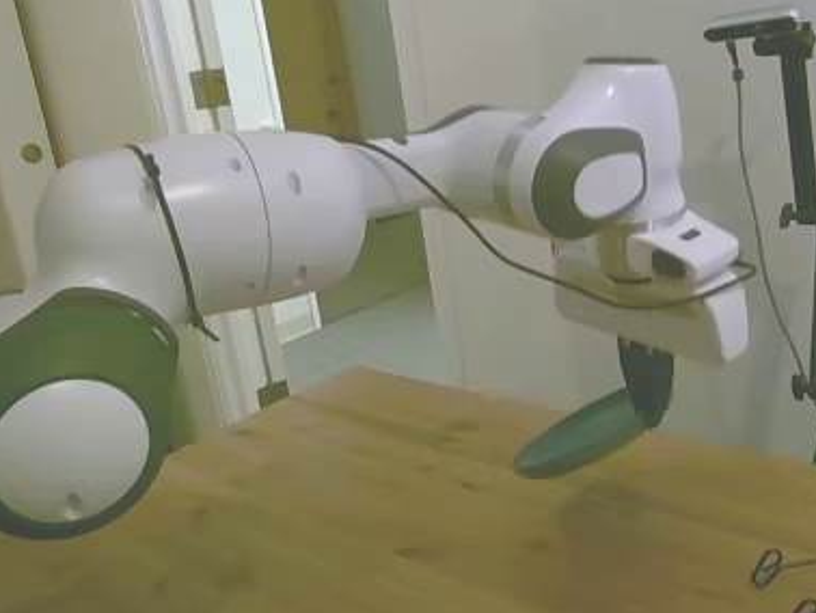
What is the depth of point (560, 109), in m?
0.663
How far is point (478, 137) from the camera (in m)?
0.693
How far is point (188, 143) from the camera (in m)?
0.487
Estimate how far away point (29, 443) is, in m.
0.375
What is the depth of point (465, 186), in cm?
69.9
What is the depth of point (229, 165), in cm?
48.1
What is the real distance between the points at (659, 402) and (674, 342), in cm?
9.0
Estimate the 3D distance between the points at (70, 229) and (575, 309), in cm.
49.5
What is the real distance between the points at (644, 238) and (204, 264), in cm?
37.6
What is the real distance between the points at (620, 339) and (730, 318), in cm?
13.0
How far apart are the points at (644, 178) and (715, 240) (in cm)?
9.3
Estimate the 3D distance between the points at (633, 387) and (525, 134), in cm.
29.2
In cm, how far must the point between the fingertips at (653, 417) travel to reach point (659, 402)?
2.7
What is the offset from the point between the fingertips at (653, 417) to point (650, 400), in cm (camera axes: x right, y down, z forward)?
-0.7, -2.0, -2.3
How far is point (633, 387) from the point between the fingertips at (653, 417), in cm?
3.9
